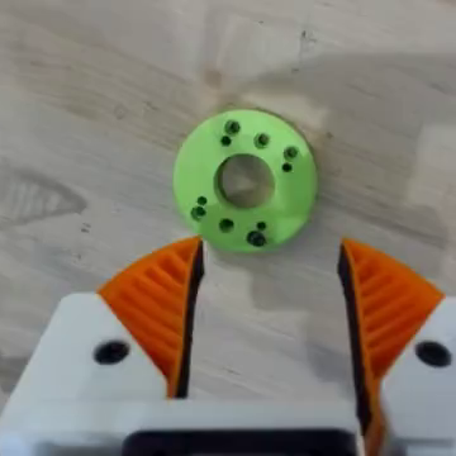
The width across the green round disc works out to 3.5 in.
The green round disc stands 0.8 in high.
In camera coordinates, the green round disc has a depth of 11.6 in.
